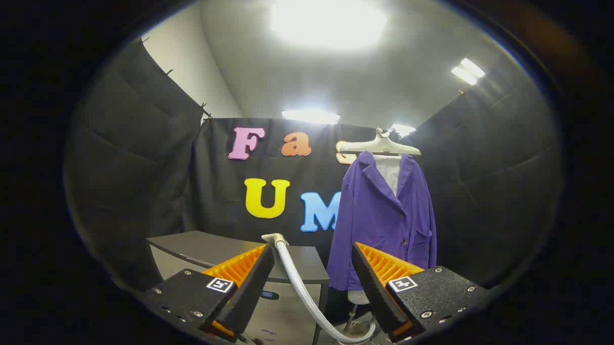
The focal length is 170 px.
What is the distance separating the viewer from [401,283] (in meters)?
0.062

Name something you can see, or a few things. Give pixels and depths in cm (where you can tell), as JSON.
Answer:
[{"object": "pale hanger", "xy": [381, 144]}, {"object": "purple jacket", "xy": [383, 219], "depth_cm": 52.4}, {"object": "dark-topped grey cabinet", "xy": [226, 250], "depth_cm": 42.0}]

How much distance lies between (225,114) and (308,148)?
1.482m

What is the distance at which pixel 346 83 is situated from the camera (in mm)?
2005

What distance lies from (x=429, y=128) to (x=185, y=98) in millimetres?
1897

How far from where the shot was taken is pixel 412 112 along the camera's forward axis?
8.156ft

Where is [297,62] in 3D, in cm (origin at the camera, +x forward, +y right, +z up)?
(161.4, -13.4, 155.4)

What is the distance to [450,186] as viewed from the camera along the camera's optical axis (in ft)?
2.424

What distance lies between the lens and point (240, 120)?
1247 millimetres

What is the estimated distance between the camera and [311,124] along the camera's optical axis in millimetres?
1390

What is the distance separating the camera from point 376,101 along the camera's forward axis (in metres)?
2.348

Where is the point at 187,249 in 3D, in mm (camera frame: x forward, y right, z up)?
(340, -354, -258)

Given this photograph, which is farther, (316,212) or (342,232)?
(316,212)

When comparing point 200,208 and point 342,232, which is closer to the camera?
point 342,232

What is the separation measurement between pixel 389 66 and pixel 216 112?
2259 millimetres

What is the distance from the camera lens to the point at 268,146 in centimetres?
124.5

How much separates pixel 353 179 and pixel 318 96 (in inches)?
89.64

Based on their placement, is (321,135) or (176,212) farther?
(321,135)
